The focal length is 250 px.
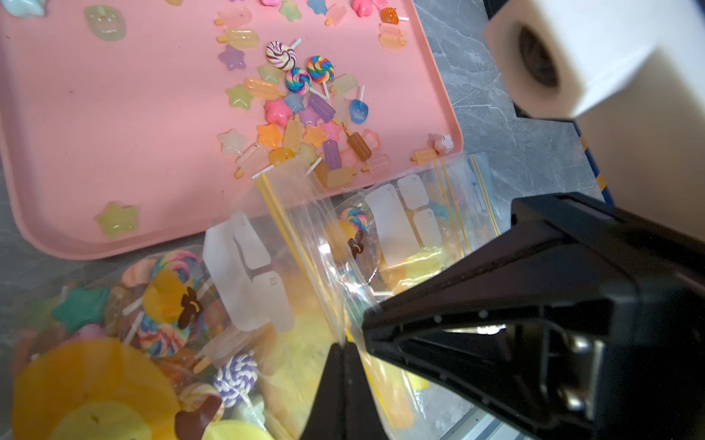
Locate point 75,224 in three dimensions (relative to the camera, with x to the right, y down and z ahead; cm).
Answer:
(-16.9, 0.5, 15.5)

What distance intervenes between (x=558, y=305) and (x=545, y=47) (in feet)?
0.221

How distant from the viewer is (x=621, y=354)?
0.223 ft

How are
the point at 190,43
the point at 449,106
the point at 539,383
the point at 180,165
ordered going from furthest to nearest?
1. the point at 449,106
2. the point at 190,43
3. the point at 180,165
4. the point at 539,383

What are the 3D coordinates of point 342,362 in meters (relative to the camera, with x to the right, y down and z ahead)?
(-0.001, 0.046, 0.082)

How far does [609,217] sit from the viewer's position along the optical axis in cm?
9.2

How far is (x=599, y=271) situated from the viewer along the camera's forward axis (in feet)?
0.229

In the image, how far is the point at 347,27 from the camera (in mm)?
276

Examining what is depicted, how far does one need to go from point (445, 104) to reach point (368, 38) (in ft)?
0.387

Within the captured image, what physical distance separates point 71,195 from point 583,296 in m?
0.257

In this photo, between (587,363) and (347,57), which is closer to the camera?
(587,363)

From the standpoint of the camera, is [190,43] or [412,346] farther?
[190,43]

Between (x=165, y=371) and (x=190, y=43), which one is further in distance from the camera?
(x=190, y=43)

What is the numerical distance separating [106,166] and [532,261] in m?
0.245

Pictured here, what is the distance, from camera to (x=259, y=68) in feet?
0.736

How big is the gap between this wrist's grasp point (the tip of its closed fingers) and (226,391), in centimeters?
10.2

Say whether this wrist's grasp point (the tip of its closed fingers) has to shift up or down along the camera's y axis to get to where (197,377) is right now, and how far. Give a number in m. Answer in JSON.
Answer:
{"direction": "down", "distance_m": 0.038}

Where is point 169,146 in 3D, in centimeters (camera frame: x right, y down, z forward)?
(-13.1, -4.8, 18.4)

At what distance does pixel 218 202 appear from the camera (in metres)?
0.190

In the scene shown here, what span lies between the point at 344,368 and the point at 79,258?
6.77 inches

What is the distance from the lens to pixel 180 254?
15.9 cm

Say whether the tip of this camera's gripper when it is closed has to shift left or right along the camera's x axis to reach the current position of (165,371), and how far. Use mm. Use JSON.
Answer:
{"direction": "left", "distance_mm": 101}

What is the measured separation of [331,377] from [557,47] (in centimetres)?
10.4

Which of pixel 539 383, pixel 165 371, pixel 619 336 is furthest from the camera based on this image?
pixel 165 371

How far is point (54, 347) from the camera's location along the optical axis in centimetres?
13.6

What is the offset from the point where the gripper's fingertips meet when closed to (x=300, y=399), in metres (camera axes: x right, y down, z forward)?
(-0.027, 0.054, 0.055)

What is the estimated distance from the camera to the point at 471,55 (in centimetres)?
36.8
